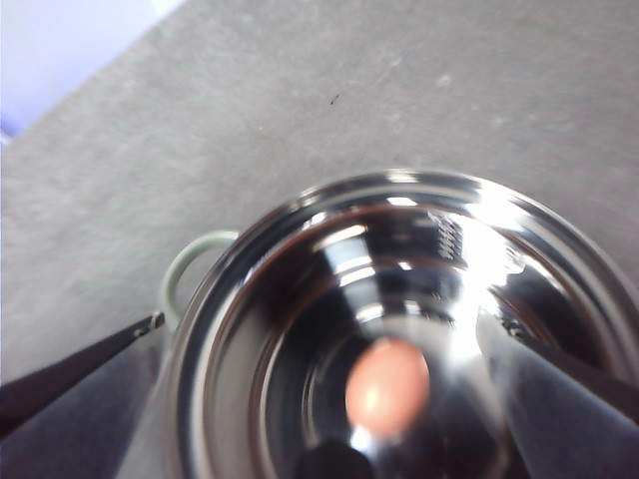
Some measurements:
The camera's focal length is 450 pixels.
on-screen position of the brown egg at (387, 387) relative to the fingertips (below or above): below
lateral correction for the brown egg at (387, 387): right
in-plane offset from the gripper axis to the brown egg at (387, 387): right 1 in; down 4 in
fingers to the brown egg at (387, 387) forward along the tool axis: 4 in
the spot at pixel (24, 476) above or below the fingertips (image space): below
